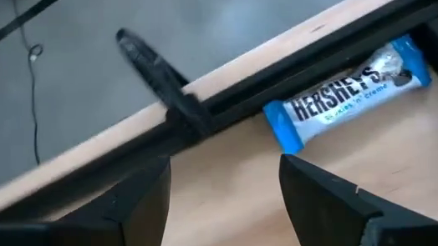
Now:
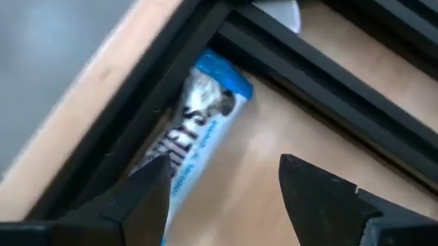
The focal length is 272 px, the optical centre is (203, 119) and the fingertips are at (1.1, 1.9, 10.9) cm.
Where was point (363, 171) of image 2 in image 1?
out of view
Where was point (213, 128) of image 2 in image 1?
[382, 89]
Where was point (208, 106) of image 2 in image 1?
[386, 72]
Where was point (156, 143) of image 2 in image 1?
[333, 81]
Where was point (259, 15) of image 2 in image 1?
out of view
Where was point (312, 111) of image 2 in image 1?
out of view
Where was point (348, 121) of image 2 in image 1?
out of view
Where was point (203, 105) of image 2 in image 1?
[383, 69]
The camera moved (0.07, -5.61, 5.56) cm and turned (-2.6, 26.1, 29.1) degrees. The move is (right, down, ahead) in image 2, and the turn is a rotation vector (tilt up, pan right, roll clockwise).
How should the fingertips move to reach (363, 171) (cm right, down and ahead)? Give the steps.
Match in image 1: out of view, so can't triangulate
Depth by eye ~ 13.6 cm
Right of the camera = (x - centre x) * depth / focal length = (363 - 203) * 13.6 / 272 = 8.0 cm
Down from the camera = (y - centre y) * depth / focal length = (171 - 119) * 13.6 / 272 = 2.6 cm
Offset = (right, down, depth) - fingertips = (8.0, 2.6, 13.6) - (1.1, 1.9, 10.9) = (6.9, 0.7, 2.7) cm
If I closed now, would that point be between the fingertips? no
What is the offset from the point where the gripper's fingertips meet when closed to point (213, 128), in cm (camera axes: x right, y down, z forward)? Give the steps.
Match in image 1: (382, 89)
Lens distortion: small
Corrected for the turn = (382, 89) rotated by (2.6, -26.1, -29.1) degrees = (210, 38)
Shift in y = 38 - 128 = -90 px
Pixels from centre = 38 - 119 = -81 px
Depth = (focal length * move down - pixels from centre * move ahead) / shift = (272 * (-5.61) - (-81) * 5.56) / (-90) = (-1525.92 - (-450.36)) / (-90) = -1075.56 / (-90) = 12.0 cm
Right of the camera = (x - centre x) * depth / focal length = (213 - 203) * 12.0 / 272 = 0.4 cm
Down from the camera = (y - centre y) * depth / focal length = (128 - 119) * 12.0 / 272 = 0.4 cm
Offset = (right, down, depth) - fingertips = (0.4, 0.4, 12.0) - (1.1, 1.9, 10.9) = (-0.7, -1.5, 1.1) cm
If I closed now, would that point be between the fingertips? no
